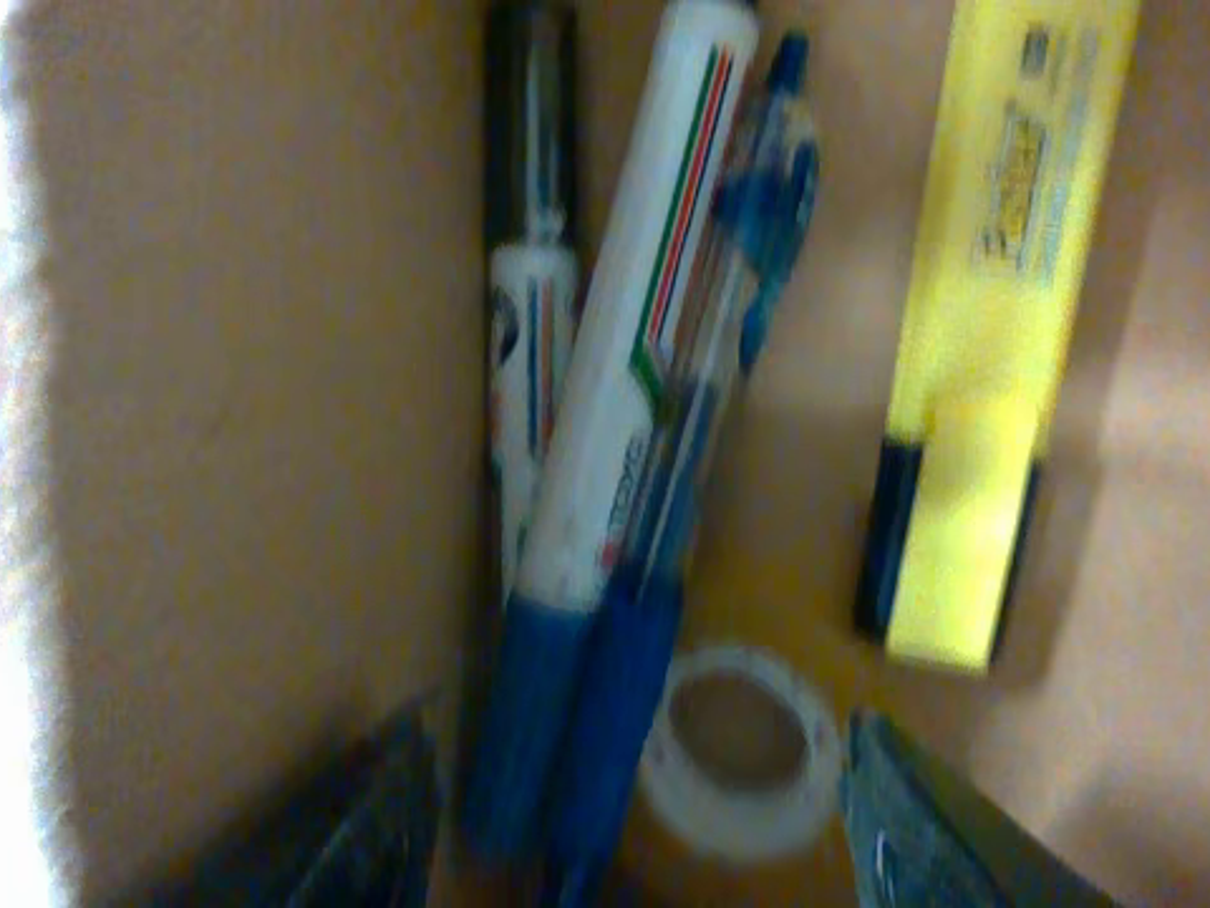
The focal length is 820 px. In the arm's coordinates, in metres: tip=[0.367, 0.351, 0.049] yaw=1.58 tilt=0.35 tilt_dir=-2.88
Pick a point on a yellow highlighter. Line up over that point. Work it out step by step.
Yellow highlighter: at (1037, 66)
Where the gripper would land: (663, 661)
Offset right in the image: about 0.055 m
Offset up in the image: about 0.088 m
Image right, in the arm's axes = (cos(yaw), sin(yaw)) = (cos(1.58), sin(1.58)) = (-0.009, 1.000)
Image up, in the arm's axes = (-sin(yaw), cos(yaw)) = (-1.000, -0.009)
Move = offset right * image right + offset up * image up = 0.055 * (-0.009, 1.000) + 0.088 * (-1.000, -0.009) = (-0.088, 0.054) m
New position = tip + move = (0.367, 0.351) + (-0.088, 0.054) = (0.279, 0.405) m
Distance to move = sqrt((-0.088)^2 + 0.054^2) = 0.103 m
Already lined up (within 0.02 m)? 0.103 >= 0.02, so no
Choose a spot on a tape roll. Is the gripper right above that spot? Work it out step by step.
Tape roll: at (744, 810)
Where the gripper would land: (663, 661)
Offset right in the image: about 0.014 m
Offset up in the image: about -0.031 m
Image right, in the arm's axes = (cos(yaw), sin(yaw)) = (cos(1.58), sin(1.58)) = (-0.009, 1.000)
Image up, in the arm's axes = (-sin(yaw), cos(yaw)) = (-1.000, -0.009)
Move = offset right * image right + offset up * image up = 0.014 * (-0.009, 1.000) + (-0.031) * (-1.000, -0.009) = (0.031, 0.014) m
New position = tip + move = (0.367, 0.351) + (0.031, 0.014) = (0.398, 0.365) m
Distance to move = sqrt(0.031^2 + 0.014^2) = 0.034 m
Lined up (within 0.02 m)? 0.034 >= 0.02, so no
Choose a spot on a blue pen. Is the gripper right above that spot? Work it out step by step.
Blue pen: at (767, 185)
Where the gripper would land: (663, 661)
Offset right in the image: about 0.016 m
Offset up in the image: about 0.073 m
Image right, in the arm's axes = (cos(yaw), sin(yaw)) = (cos(1.58), sin(1.58)) = (-0.009, 1.000)
Image up, in the arm's axes = (-sin(yaw), cos(yaw)) = (-1.000, -0.009)
Move = offset right * image right + offset up * image up = 0.016 * (-0.009, 1.000) + 0.073 * (-1.000, -0.009) = (-0.073, 0.015) m
New position = tip + move = (0.367, 0.351) + (-0.073, 0.015) = (0.294, 0.366) m
Distance to move = sqrt((-0.073)^2 + 0.015^2) = 0.075 m
Lined up (within 0.02 m)? 0.075 >= 0.02, so no
